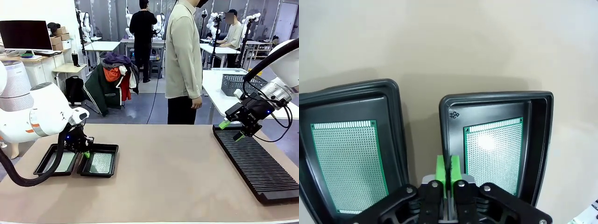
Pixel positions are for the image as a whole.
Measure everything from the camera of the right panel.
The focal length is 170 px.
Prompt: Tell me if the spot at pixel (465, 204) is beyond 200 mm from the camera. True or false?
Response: False.

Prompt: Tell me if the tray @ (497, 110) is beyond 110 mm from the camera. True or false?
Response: True.

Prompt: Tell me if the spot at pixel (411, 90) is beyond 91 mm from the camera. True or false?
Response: True.

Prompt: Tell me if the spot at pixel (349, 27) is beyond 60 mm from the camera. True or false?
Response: True.

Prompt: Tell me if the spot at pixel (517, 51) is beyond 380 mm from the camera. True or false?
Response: False.

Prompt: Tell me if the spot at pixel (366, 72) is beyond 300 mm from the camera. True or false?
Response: False.

